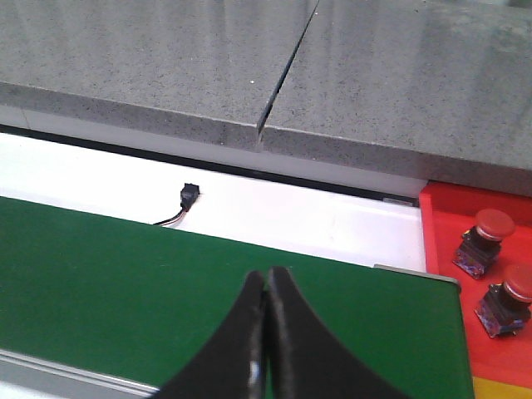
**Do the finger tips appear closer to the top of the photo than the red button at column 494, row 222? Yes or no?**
no

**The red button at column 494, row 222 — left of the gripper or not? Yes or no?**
no

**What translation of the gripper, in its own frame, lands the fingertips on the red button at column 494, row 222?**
right by 23.1cm, down by 10.8cm, forward by 28.8cm

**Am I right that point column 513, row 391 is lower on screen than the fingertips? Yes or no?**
yes

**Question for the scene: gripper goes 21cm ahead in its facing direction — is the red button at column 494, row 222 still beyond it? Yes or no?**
yes

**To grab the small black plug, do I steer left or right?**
left

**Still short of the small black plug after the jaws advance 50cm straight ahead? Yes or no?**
no

